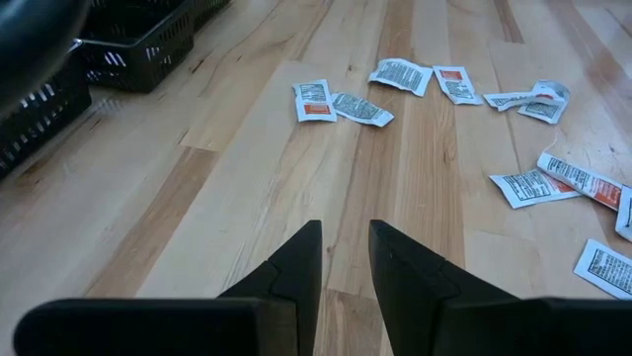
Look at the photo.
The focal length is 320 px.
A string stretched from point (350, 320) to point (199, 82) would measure 25.9 cm.
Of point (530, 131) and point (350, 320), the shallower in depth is point (350, 320).
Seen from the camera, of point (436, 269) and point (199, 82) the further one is point (199, 82).
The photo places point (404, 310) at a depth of 7.5 cm.
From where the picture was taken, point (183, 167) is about 23.6 cm away.
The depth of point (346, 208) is 21.4 cm.
